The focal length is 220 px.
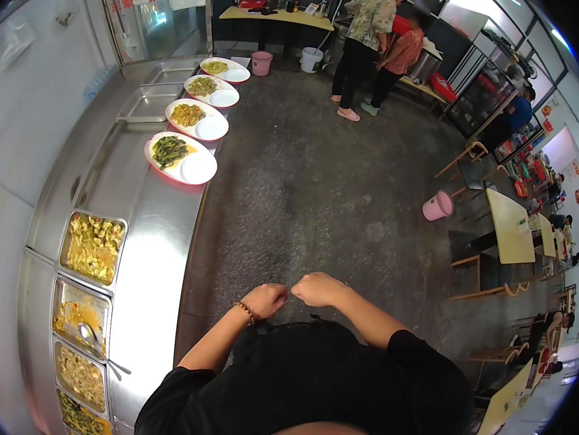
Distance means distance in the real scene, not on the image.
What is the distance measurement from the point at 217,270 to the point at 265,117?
1.438m

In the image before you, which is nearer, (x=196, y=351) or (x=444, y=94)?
(x=196, y=351)

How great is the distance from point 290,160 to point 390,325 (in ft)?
5.179

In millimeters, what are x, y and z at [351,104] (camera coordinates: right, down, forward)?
(657, -1165, 2042)

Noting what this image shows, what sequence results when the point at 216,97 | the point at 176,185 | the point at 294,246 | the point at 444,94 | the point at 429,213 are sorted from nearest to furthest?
the point at 176,185 < the point at 216,97 < the point at 294,246 < the point at 429,213 < the point at 444,94

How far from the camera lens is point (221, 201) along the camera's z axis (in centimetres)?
154.2

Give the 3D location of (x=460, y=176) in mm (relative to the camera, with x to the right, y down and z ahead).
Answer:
(1858, -447, 1843)

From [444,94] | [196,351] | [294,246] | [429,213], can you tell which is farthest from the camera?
[444,94]

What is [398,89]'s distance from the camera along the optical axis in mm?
2350

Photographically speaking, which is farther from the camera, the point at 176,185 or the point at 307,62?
the point at 307,62

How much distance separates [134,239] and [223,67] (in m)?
0.980

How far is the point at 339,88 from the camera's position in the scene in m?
1.996

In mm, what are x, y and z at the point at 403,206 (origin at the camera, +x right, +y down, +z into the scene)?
(1070, -103, 1890)

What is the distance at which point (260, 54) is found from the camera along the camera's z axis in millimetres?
1956

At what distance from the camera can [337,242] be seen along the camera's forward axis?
5.335 feet

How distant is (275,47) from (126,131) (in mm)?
2090

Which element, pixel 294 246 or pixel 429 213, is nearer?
pixel 294 246

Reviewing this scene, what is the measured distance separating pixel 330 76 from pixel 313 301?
8.995 ft

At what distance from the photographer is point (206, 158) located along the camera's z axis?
75.7cm

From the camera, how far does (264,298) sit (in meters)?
0.481

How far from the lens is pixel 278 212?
1.613 metres

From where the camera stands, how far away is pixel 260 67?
6.562 feet

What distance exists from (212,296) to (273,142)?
1315 mm
